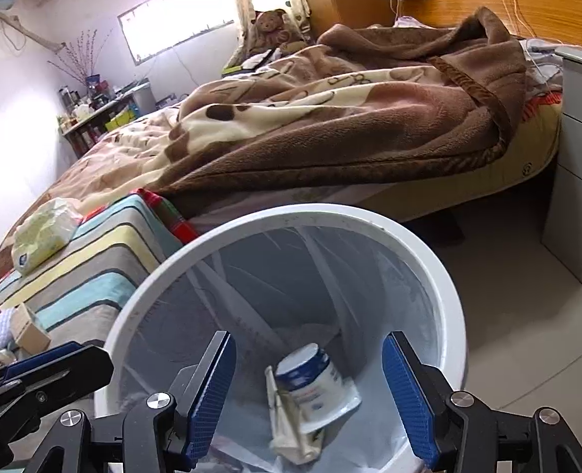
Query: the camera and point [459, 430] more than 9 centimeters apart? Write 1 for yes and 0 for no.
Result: 0
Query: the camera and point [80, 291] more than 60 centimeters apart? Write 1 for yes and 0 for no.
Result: 0
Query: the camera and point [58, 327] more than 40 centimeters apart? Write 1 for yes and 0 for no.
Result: 0
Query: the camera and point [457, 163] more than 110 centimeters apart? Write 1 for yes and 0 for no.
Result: 0
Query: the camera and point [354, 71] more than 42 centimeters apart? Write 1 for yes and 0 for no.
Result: 1
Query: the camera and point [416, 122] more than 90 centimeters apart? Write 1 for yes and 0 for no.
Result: 0
